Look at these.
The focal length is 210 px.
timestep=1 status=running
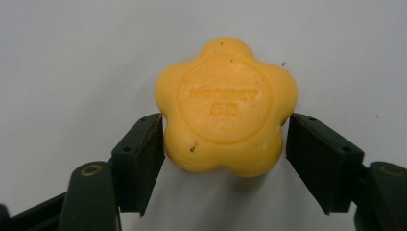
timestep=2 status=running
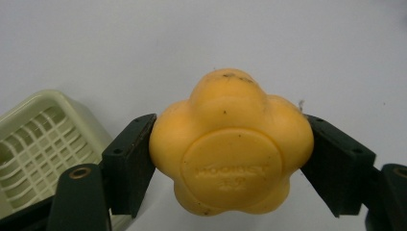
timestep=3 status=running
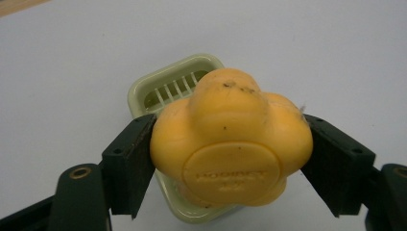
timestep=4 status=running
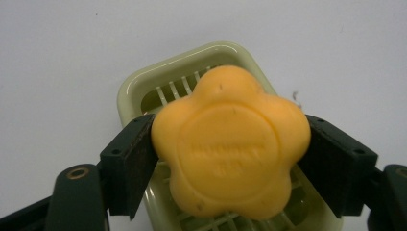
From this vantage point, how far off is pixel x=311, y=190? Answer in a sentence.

It's 3 in away.

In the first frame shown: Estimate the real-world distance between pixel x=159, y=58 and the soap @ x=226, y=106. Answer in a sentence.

It's about 3 in.

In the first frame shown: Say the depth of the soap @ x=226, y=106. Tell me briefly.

3 in or so.

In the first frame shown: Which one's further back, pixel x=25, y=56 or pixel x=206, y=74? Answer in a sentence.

I think pixel x=25, y=56.

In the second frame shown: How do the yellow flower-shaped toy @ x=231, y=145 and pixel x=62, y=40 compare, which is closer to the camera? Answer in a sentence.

The yellow flower-shaped toy @ x=231, y=145 is closer to the camera.

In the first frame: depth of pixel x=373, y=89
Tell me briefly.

Around 5 in.

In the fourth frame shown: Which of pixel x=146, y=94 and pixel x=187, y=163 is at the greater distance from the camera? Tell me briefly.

Looks like pixel x=146, y=94.

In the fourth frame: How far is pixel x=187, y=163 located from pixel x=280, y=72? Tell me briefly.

Estimated: 5 in.

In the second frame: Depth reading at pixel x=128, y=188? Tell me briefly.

Roughly 3 in.

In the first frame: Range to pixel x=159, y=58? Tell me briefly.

5 in or so.

